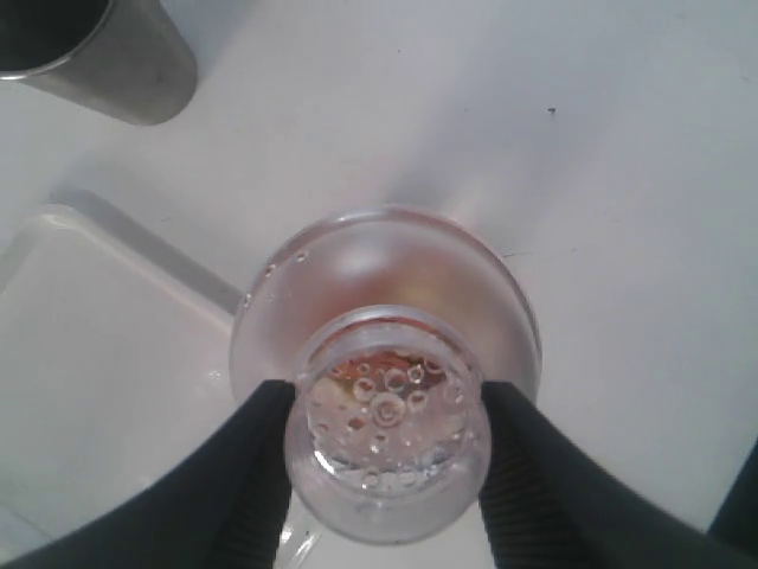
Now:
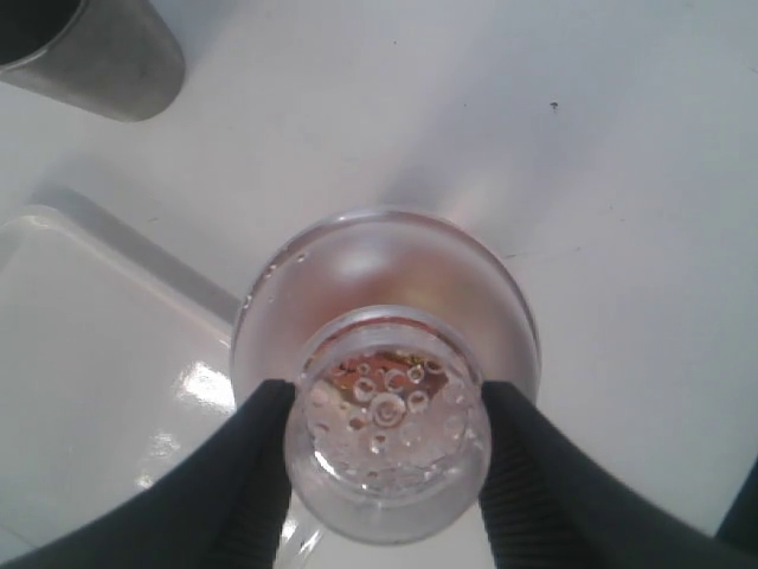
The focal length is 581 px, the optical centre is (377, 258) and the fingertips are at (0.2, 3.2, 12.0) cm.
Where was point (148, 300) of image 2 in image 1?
[161, 297]
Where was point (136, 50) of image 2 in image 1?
[153, 56]
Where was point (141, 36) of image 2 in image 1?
[158, 42]
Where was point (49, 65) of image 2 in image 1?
[72, 71]
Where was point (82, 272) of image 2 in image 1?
[97, 269]
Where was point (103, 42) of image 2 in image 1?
[123, 48]
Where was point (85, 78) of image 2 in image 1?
[105, 84]
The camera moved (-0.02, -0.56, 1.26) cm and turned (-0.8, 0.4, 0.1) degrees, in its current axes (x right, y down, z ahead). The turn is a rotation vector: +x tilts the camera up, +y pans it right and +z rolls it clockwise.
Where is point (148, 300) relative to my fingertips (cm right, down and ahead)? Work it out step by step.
Same point in image 1: (161, 297)
Lens distortion: small
Without the rotation = (161, 297) rotated by (0.8, -0.4, -0.1) degrees = (157, 289)
Shift in y = 289 - 300 = -11 px
Pixels from centre = 289 - 258 = 31 px
Depth = (focal length * move down - pixels from centre * move ahead) / shift = (581 * (-0.56) - 31 * 1.26) / (-11) = (-325.36 - 39.06) / (-11) = -364.42 / (-11) = 33.1 cm
Right of the camera = (x - centre x) * depth / focal length = (148 - 377) * 33.1 / 581 = -13.0 cm
Down from the camera = (y - centre y) * depth / focal length = (300 - 258) * 33.1 / 581 = 2.4 cm
Offset = (right, down, depth) - fingertips = (-13.0, 2.4, 33.1) - (0.2, 3.2, 12.0) = (-13.2, -0.8, 21.1) cm
Between the fingers? no
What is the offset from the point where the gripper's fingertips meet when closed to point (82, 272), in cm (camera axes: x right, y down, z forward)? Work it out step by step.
Same point in image 1: (97, 269)
Lens distortion: small, but the parallax is too slight for a reliable depth
Depth: about 32.7 cm
Right of the camera: about -16.4 cm
Down from the camera: about 0.8 cm
Offset = (right, down, depth) - fingertips = (-16.4, 0.8, 32.7) - (0.2, 3.2, 12.0) = (-16.6, -2.4, 20.7) cm
Between the fingers? no
